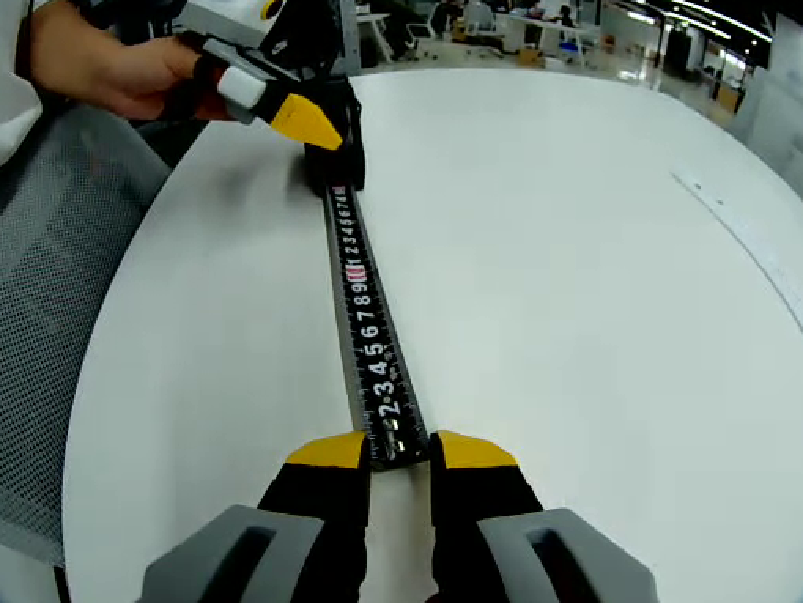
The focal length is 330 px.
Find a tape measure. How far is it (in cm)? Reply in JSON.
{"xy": [383, 394], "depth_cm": 12.6}
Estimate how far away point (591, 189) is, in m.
0.244
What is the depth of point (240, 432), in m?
0.128
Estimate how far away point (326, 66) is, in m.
0.976
